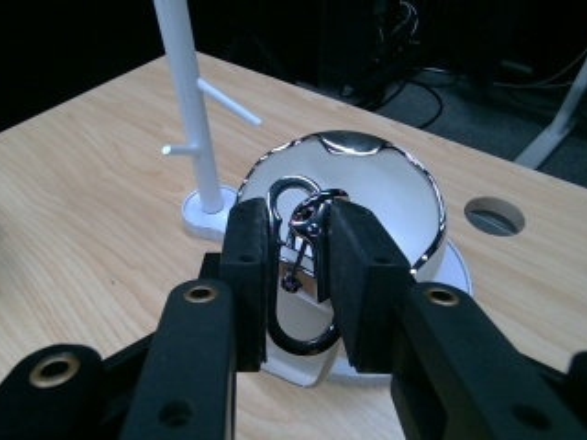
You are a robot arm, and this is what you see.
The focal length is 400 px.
(1) From this vantage point, how far off is the surface at (560, 219)? A rough figure will do.
Solution: approximately 14 inches
(2) Determine the distance from the surface at (171, 316) to the surface at (477, 296). A rough figure will do.
Solution: approximately 12 inches
(3) Depth estimate for the surface at (316, 235), please. A rough figure will do.
Solution: approximately 4 inches
(4) From where the camera stands, is the surface at (318, 46) or the surface at (125, 365) closer?
Solution: the surface at (125, 365)
(5) Depth estimate for the surface at (477, 296), please. A rough figure will do.
Solution: approximately 12 inches
(6) distance camera the surface at (19, 316)
A rough figure will do.
Solution: approximately 12 inches
(7) how far away is the surface at (19, 316) from the surface at (316, 235)
A rough figure will do.
Solution: approximately 12 inches
